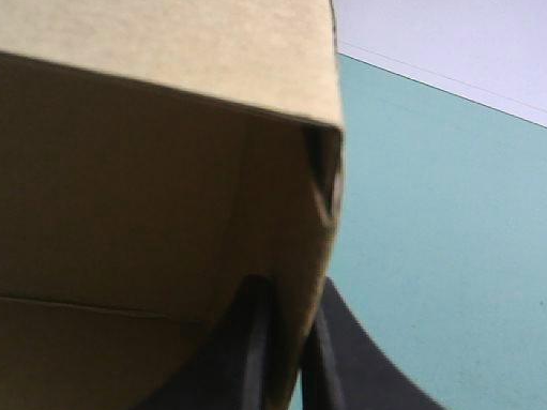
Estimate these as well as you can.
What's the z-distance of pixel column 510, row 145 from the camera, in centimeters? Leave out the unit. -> 45
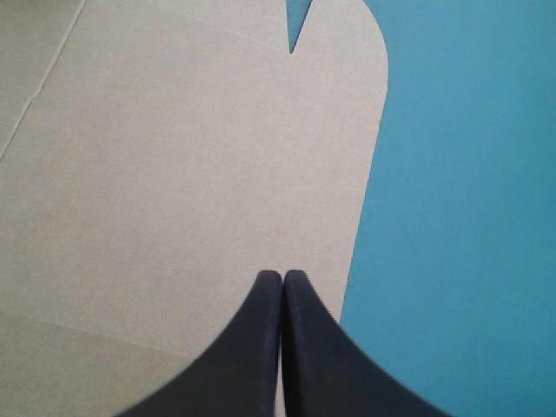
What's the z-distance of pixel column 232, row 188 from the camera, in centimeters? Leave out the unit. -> 35
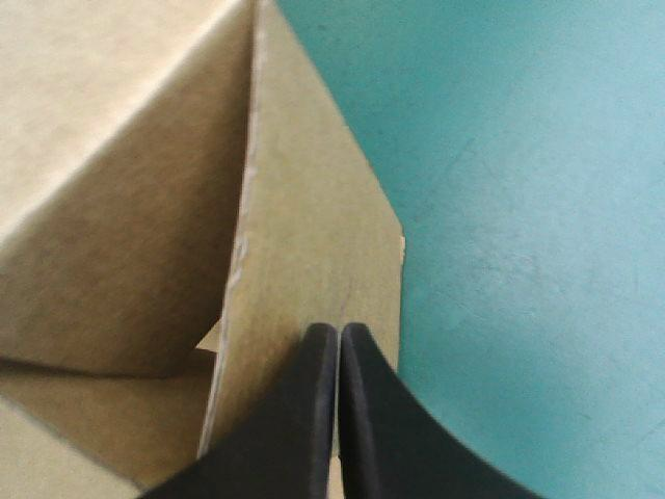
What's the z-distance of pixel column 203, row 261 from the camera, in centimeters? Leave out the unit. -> 13
